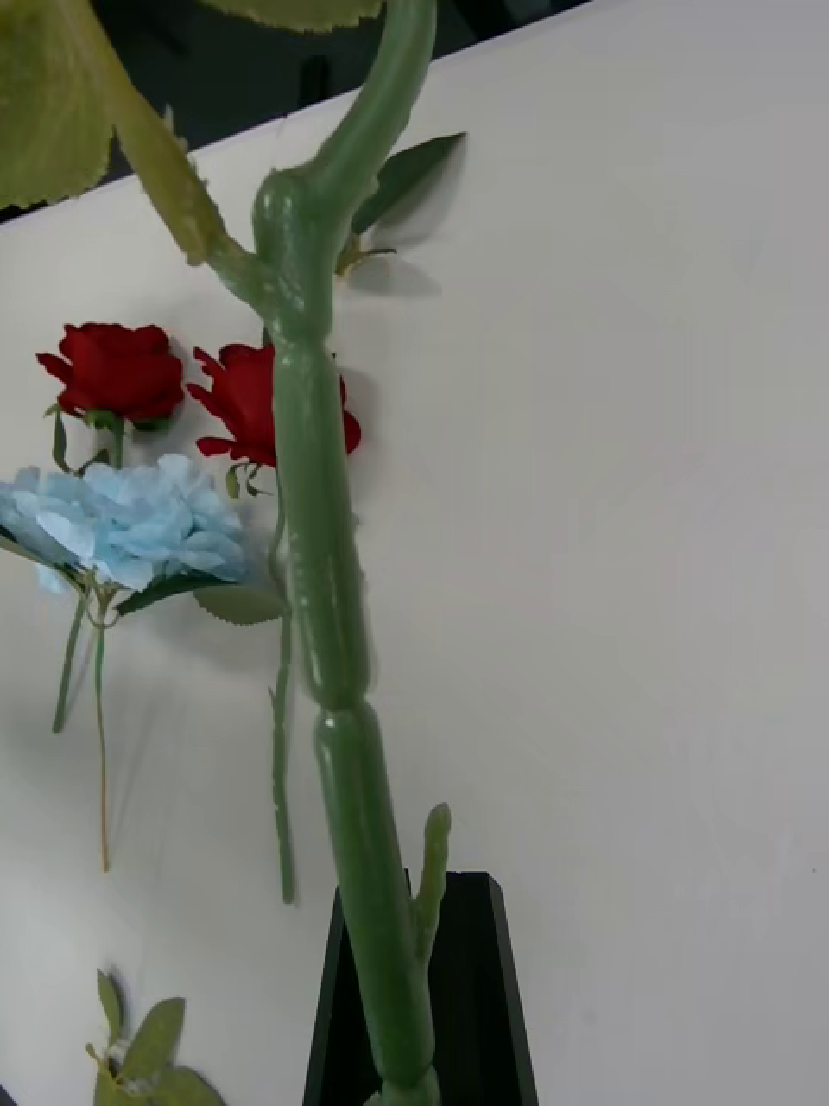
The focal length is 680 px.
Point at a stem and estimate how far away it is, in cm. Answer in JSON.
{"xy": [68, 662], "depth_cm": 52.1}
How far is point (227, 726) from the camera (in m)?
0.413
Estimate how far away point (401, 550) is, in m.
0.353
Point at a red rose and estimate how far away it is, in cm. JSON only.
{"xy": [142, 374], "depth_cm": 43.8}
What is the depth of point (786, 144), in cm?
26.7
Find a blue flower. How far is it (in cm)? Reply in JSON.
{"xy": [139, 527], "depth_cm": 35.6}
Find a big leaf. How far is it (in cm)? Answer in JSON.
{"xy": [159, 1034], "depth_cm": 41.6}
